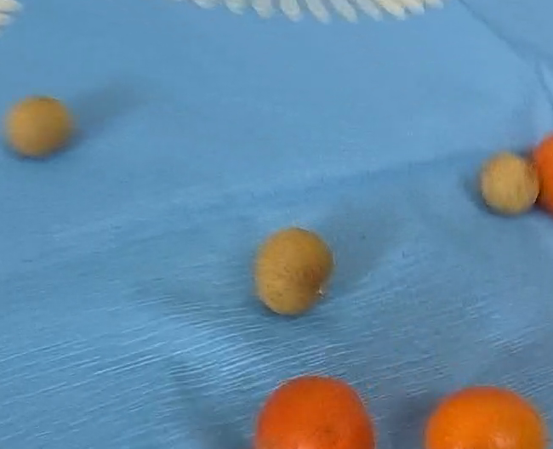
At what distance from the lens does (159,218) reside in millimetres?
234

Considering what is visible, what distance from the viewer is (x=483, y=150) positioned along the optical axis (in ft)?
0.891

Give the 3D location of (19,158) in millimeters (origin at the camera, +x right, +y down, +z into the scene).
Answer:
(-105, -31, 249)

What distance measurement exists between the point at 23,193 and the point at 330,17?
0.592ft

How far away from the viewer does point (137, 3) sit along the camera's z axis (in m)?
0.318

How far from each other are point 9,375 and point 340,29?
229mm

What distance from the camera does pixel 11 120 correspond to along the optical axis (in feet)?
0.790

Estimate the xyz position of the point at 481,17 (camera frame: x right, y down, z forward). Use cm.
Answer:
(11.8, -12.2, 33.7)

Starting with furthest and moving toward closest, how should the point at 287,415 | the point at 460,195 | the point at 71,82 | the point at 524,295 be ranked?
the point at 71,82 → the point at 460,195 → the point at 524,295 → the point at 287,415

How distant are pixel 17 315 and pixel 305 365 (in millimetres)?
100

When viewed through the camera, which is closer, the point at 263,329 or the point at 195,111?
the point at 263,329

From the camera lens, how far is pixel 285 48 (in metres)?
0.302

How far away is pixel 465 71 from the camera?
304 mm

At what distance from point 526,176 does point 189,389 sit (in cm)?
16.0

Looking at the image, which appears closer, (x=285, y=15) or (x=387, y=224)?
(x=387, y=224)

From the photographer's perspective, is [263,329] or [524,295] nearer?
[263,329]

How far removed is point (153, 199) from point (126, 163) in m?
0.022

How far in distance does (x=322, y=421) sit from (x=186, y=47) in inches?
7.89

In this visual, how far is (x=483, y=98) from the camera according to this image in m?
0.293

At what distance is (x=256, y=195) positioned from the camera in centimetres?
24.5

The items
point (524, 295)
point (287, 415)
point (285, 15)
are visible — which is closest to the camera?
point (287, 415)

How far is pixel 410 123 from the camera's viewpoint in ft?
0.909

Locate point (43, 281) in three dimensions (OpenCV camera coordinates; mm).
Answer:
(-82, 19, 214)
